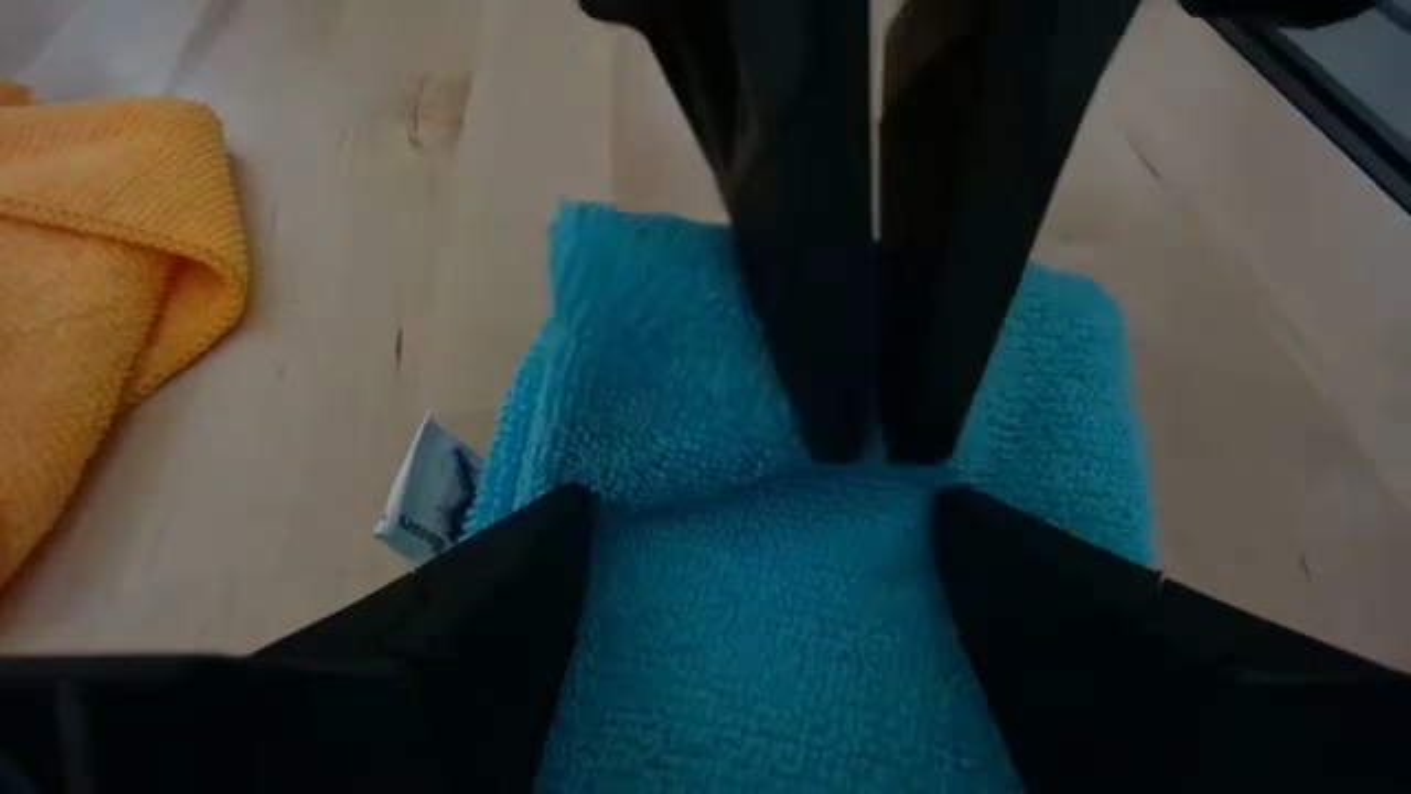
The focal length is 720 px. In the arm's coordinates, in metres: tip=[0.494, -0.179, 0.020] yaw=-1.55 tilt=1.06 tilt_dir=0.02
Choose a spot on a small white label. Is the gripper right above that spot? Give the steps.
Small white label: at (433, 488)
Spot straight below the gripper: (777, 528)
Error right in the picture: about -0.057 m
Error up in the picture: about 0.010 m
Picture right, in the arm's axes = (cos(yaw), sin(yaw)) = (cos(-1.55), sin(-1.55)) = (0.021, -1.000)
Picture up, in the arm's axes = (-sin(yaw), cos(yaw)) = (1.000, 0.021)
Move = error right * picture right + error up * picture up = -0.057 * (0.021, -1.000) + 0.010 * (1.000, 0.021) = (0.009, 0.057) m
New position = tip + move = (0.494, -0.179) + (0.009, 0.057) = (0.503, -0.122) m
Distance to move = sqrt(0.009^2 + 0.057^2) = 0.058 m
Lined up (within 0.02 m)? 0.058 >= 0.02, so no
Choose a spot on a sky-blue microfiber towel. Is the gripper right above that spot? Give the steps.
Sky-blue microfiber towel: at (772, 676)
Spot straight below the gripper: (777, 528)
Error right in the picture: about -0.001 m
Error up in the picture: about -0.024 m
Picture right, in the arm's axes = (cos(yaw), sin(yaw)) = (cos(-1.55), sin(-1.55)) = (0.021, -1.000)
Picture up, in the arm's axes = (-sin(yaw), cos(yaw)) = (1.000, 0.021)
Move = error right * picture right + error up * picture up = -0.001 * (0.021, -1.000) + (-0.024) * (1.000, 0.021) = (-0.024, 0.000) m
New position = tip + move = (0.494, -0.179) + (-0.024, 0.000) = (0.470, -0.179) m
Distance to move = sqrt((-0.024)^2 + 0.000^2) = 0.024 m
Lined up (within 0.02 m)? 0.024 >= 0.02, so no
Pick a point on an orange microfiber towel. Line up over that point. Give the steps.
Orange microfiber towel: at (124, 265)
Spot straight below the gripper: (777, 528)
Error right in the picture: about -0.125 m
Error up in the picture: about 0.054 m
Picture right, in the arm's axes = (cos(yaw), sin(yaw)) = (cos(-1.55), sin(-1.55)) = (0.021, -1.000)
Picture up, in the arm's axes = (-sin(yaw), cos(yaw)) = (1.000, 0.021)
Move = error right * picture right + error up * picture up = -0.125 * (0.021, -1.000) + 0.054 * (1.000, 0.021) = (0.051, 0.126) m
New position = tip + move = (0.494, -0.179) + (0.051, 0.126) = (0.545, -0.053) m
Distance to move = sqrt(0.051^2 + 0.126^2) = 0.136 m
Lined up already (within 0.02 m)? 0.136 >= 0.02, so no
